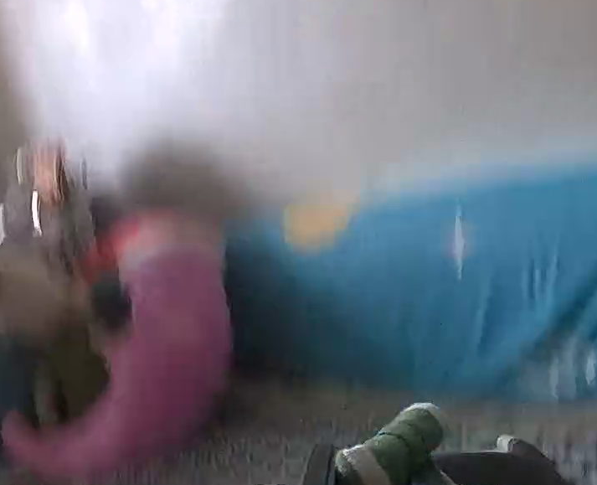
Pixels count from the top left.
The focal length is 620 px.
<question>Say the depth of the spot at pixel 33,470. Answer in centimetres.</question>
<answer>61.0 centimetres</answer>
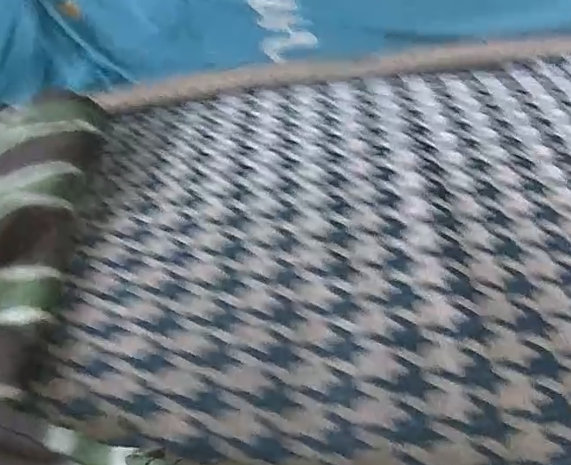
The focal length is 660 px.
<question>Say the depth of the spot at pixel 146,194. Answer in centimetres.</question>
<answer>35.6 centimetres</answer>
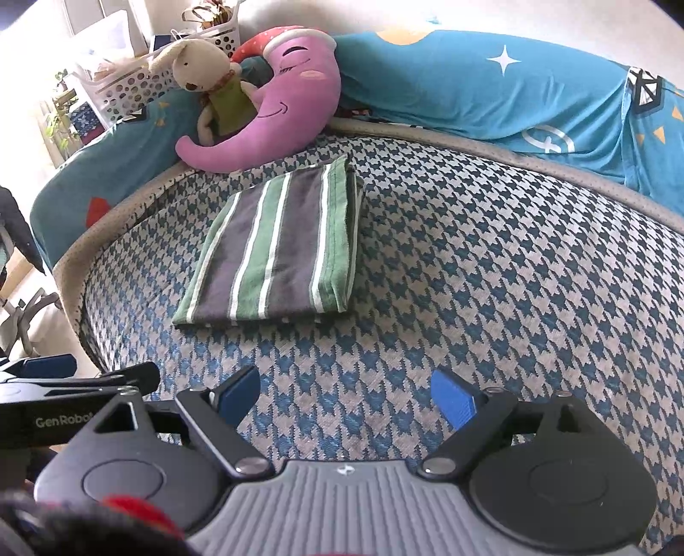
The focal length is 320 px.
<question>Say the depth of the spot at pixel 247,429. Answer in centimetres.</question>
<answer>21.7 centimetres</answer>
